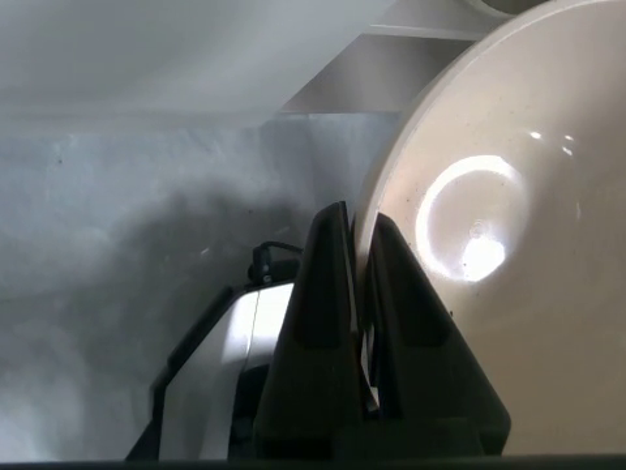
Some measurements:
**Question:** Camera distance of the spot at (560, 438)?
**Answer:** Estimated at 5.5 inches.

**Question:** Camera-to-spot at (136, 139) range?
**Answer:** About 26.3 inches from the camera.

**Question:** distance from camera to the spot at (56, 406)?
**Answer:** 27.4 inches.

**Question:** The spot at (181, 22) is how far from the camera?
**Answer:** 9.8 inches from the camera.

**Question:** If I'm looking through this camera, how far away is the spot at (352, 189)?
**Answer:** Estimated at 32.3 inches.

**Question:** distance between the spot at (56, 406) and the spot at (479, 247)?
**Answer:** About 30.3 inches.

